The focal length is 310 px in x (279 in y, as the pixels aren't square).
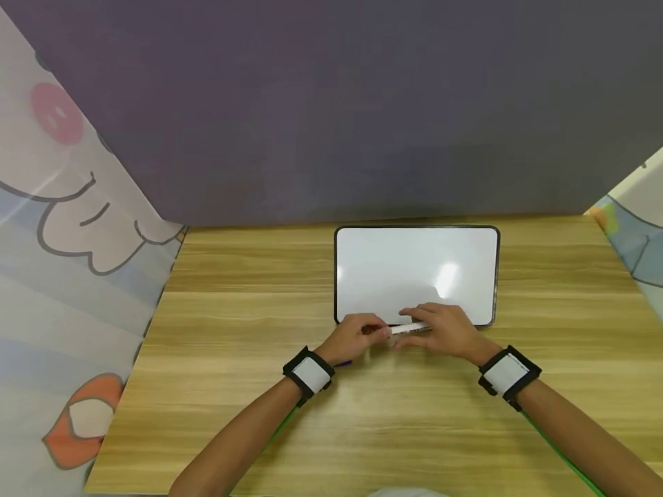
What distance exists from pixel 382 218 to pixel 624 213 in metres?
0.520

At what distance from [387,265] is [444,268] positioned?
10.2 cm

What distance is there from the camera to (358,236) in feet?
1.843

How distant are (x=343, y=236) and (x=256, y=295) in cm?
23.6

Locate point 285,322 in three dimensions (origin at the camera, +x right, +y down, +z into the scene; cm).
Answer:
(-9.0, 16.0, 61.6)

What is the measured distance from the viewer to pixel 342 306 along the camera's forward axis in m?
0.583

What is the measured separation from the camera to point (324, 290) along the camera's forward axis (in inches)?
25.94

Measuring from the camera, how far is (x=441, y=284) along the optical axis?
0.556 m

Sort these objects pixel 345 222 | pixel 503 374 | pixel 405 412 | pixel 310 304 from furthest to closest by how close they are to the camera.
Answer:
pixel 345 222 > pixel 310 304 > pixel 405 412 > pixel 503 374

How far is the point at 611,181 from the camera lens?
35.38 inches

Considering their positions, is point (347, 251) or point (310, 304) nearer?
point (347, 251)

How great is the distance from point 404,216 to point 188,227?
537mm

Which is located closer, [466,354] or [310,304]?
[466,354]

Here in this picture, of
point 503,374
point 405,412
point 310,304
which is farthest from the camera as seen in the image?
point 310,304

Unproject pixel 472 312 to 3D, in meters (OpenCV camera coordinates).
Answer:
(0.259, 0.130, 0.564)

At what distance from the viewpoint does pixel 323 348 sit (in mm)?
479

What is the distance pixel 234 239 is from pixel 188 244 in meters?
0.104

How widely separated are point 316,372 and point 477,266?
1.126 feet

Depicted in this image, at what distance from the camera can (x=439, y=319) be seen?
0.475 m

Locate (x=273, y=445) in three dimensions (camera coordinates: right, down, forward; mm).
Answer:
(-92, 349, 502)

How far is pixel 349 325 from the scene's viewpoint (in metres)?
0.491

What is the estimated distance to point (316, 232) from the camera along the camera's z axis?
748 mm
